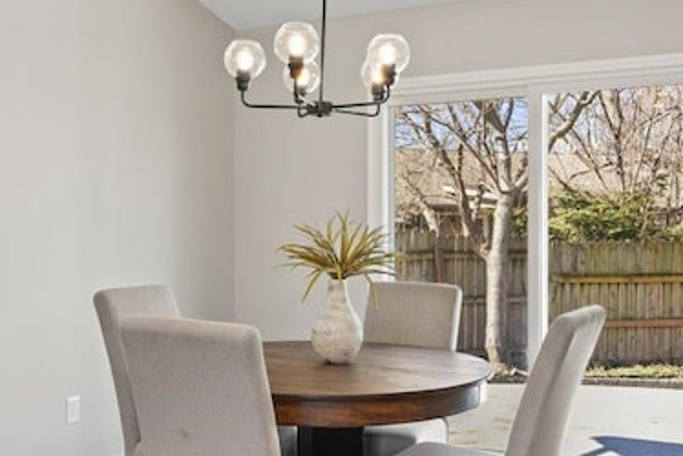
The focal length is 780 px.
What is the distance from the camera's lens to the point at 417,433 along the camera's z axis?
2967mm

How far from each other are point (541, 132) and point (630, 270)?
832 millimetres

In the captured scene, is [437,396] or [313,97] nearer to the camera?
[437,396]

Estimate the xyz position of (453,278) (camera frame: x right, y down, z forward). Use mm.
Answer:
(612, 276, 4222)

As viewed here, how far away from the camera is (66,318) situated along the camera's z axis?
3.71 metres

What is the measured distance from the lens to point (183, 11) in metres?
4.50

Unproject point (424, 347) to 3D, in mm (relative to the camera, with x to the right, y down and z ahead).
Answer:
(361, 520, 3341)

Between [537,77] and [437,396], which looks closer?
[437,396]

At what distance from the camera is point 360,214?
4447 millimetres

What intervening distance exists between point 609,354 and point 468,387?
179cm

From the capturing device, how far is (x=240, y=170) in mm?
4896

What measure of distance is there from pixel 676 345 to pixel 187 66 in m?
3.02

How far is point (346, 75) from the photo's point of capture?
4.54 meters

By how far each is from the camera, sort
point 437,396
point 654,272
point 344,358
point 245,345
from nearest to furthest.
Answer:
1. point 245,345
2. point 437,396
3. point 344,358
4. point 654,272

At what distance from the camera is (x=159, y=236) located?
4304 millimetres

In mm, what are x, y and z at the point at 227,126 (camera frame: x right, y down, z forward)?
(-709, -625, 4887)

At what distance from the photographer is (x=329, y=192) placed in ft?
15.0

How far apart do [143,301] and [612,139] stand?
2.40 meters

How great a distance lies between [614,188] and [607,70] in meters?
0.57

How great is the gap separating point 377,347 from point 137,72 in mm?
2048

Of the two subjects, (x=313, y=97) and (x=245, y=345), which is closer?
(x=245, y=345)

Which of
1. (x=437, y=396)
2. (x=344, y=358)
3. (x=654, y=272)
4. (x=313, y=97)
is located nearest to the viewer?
(x=437, y=396)

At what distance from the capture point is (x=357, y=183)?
176 inches
